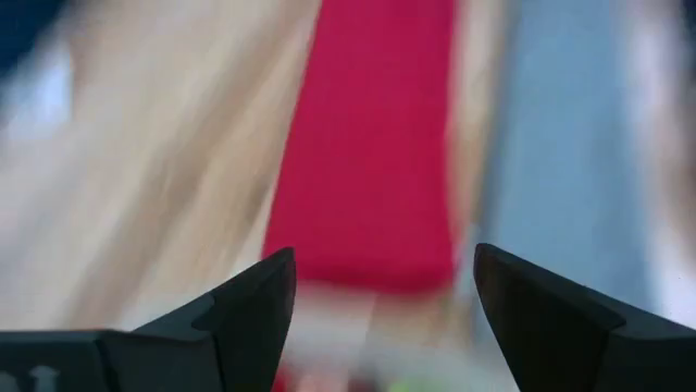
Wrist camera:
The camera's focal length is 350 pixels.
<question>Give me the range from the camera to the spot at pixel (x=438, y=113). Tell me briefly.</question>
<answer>I'd estimate 0.266m.</answer>
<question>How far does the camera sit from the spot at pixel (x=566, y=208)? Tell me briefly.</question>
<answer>The spot at pixel (x=566, y=208) sits about 0.243m away.</answer>
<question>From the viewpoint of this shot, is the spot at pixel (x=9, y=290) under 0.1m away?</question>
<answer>no</answer>
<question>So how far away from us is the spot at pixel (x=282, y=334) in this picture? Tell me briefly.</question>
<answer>That's 0.091m.</answer>
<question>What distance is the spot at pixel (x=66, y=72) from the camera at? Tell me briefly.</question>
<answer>Approximately 0.248m.</answer>
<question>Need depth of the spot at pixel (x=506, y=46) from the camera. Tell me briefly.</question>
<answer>Somewhere near 0.317m.</answer>
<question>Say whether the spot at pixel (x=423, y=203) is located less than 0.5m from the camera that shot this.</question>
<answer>yes</answer>
